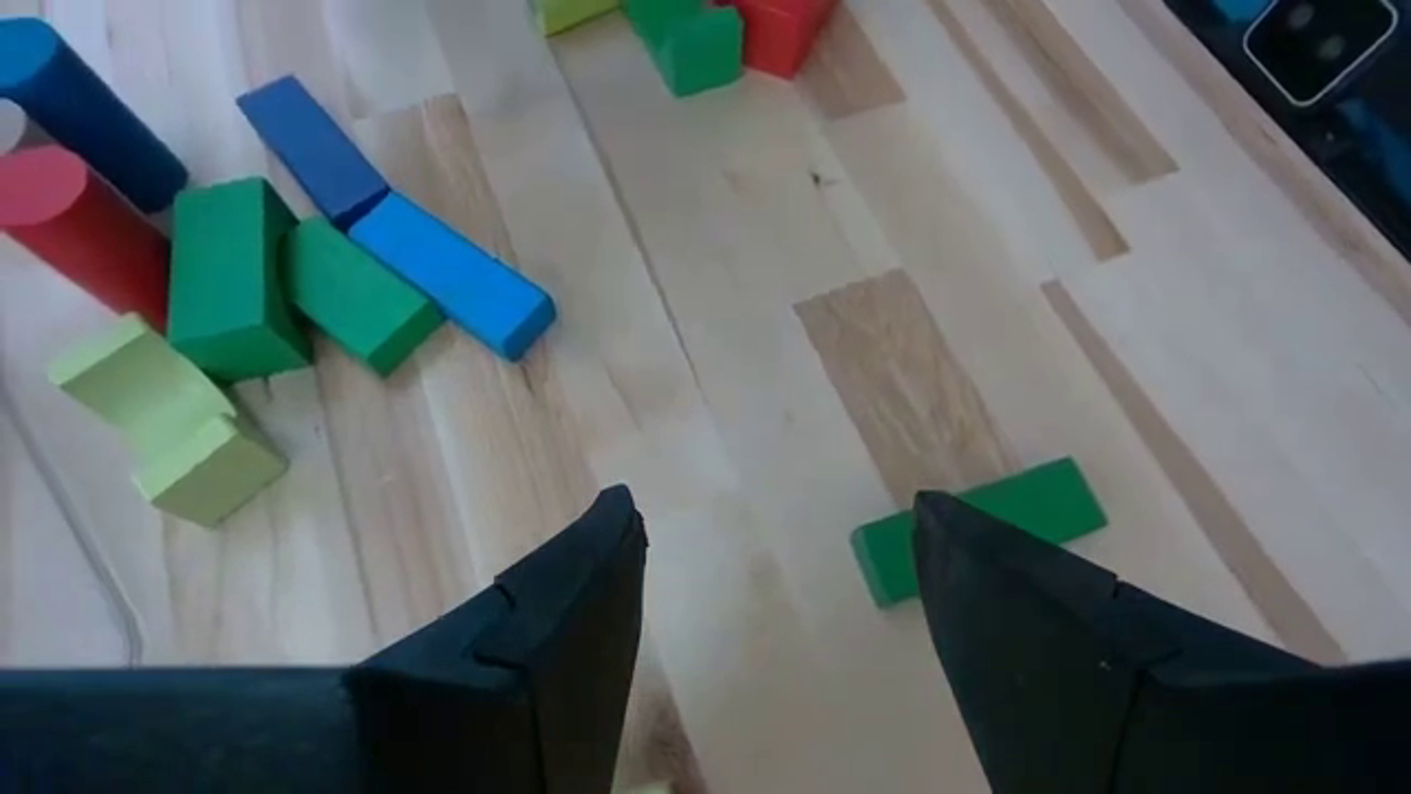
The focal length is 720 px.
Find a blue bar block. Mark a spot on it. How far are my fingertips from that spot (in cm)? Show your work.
Where the fingertips would meet: at (778, 529), depth ≈ 11.0 cm
Blue bar block: at (492, 301), depth ≈ 24.2 cm
Forward = object depth - fingertip depth = 24.2 - 11.0 = 13.2 cm
Right of the fingertips ≈ -8.5 cm
Down from the fingertips ≈ -5.4 cm
Straight-line distance = √(forward² + right² + down²) = √(13.2² + (-8.5)² + (-5.4)²) = 16.6 cm
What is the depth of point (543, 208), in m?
0.275
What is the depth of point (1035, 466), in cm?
23.8
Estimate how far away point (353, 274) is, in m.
0.243
